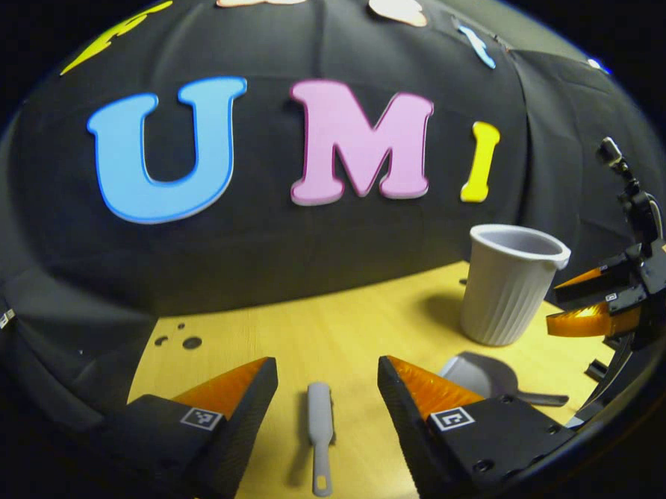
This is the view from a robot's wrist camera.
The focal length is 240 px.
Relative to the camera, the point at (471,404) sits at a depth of 0.067 metres.
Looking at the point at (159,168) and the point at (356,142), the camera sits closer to the point at (159,168).
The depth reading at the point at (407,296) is 0.656 metres.
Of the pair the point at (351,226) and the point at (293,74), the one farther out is the point at (351,226).
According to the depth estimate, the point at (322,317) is 0.583 metres from the camera.
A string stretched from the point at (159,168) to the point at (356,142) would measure 0.389 metres.
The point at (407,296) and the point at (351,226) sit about 0.298 metres from each other.
